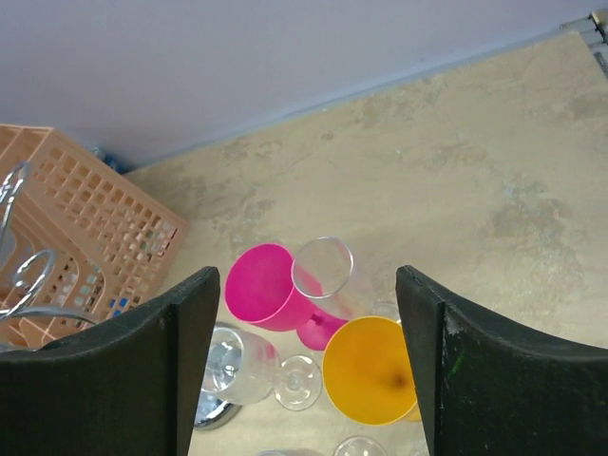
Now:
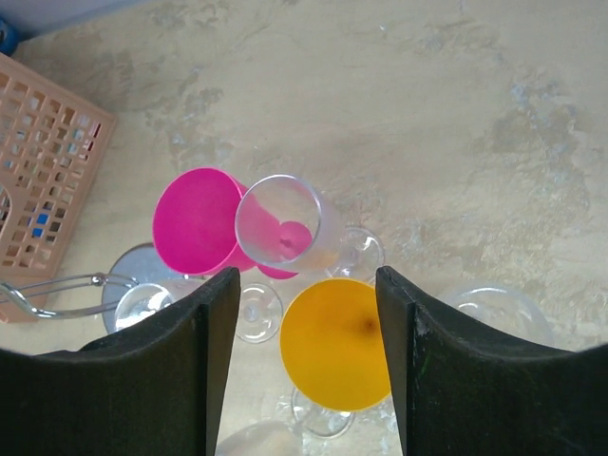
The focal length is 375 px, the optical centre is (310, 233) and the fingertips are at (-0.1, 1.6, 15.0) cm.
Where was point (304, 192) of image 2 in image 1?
[341, 248]
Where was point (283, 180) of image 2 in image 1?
[326, 241]
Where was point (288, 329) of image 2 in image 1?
[329, 366]
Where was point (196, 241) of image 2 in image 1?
[254, 305]
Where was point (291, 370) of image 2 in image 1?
[333, 396]
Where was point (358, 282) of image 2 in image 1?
[389, 320]
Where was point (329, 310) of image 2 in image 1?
[363, 356]
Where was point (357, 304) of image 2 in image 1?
[389, 357]
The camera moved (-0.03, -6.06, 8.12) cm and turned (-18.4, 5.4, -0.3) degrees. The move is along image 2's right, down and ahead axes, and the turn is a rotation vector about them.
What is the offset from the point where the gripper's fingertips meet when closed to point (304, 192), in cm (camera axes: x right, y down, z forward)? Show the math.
Same point in image 1: (341, 248)
Lens distortion: small
With the camera's turn undone = (341, 248) rotated by (18.4, -5.4, 0.3) degrees = (306, 125)
Parallax in y = 125 - 192 = -67 px
Pixels from centre = 125 - 233 = -108 px
Depth = (focal length * move down - pixels from centre * move ahead) / parallax = (375 * (-6.06) - (-108) * 8.12) / (-67) = (-2272.5 - (-876.96)) / (-67) = -1395.54 / (-67) = 20.8 cm
Right of the camera = (x - centre x) * depth / focal length = (304 - 310) * 20.8 / 375 = -0.3 cm
Down from the camera = (y - centre y) * depth / focal length = (192 - 233) * 20.8 / 375 = -2.3 cm
Offset = (right, down, depth) - fingertips = (-0.3, -2.3, 20.8) - (-0.1, 1.6, 15.0) = (-0.2, -3.9, 5.8) cm
Between the fingers? no
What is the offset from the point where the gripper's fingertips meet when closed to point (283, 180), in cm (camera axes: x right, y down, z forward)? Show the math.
Same point in image 1: (326, 241)
Lens distortion: small
With the camera's turn undone = (326, 241) rotated by (18.4, -5.4, 0.3) degrees = (291, 117)
Parallax in y = 117 - 180 = -63 px
Pixels from centre = 117 - 233 = -116 px
Depth = (focal length * move down - pixels from centre * move ahead) / parallax = (375 * (-6.06) - (-116) * 8.12) / (-63) = (-2272.5 - (-941.92)) / (-63) = -1330.58 / (-63) = 21.1 cm
Right of the camera = (x - centre x) * depth / focal length = (283 - 310) * 21.1 / 375 = -1.5 cm
Down from the camera = (y - centre y) * depth / focal length = (180 - 233) * 21.1 / 375 = -3.0 cm
Offset = (right, down, depth) - fingertips = (-1.5, -3.0, 21.1) - (-0.1, 1.6, 15.0) = (-1.4, -4.6, 6.1) cm
Between the fingers? no
